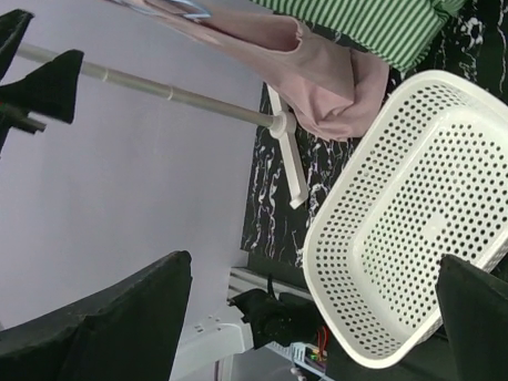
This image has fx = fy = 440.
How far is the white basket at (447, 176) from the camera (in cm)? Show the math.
Real size ≈ 35.7 cm
Edge pixels: (326, 320), (505, 106)
Size in the image = sqrt((505 - 326)^2 + (320 - 106)^2) = 279 px
Distance from the camera = focal length * real size / size in the image = 440 * 35.7 / 279 = 56.3 cm
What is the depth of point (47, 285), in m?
0.772
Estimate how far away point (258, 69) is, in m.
0.733
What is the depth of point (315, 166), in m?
0.811
